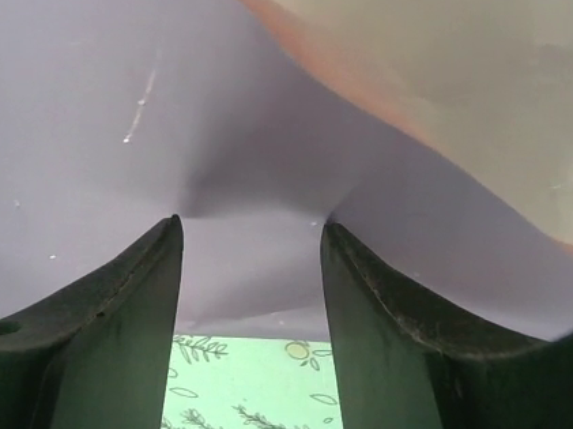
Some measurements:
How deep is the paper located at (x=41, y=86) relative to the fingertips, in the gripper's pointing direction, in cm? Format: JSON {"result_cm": 3.4}
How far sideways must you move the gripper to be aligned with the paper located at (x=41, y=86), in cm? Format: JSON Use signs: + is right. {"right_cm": -6.0}
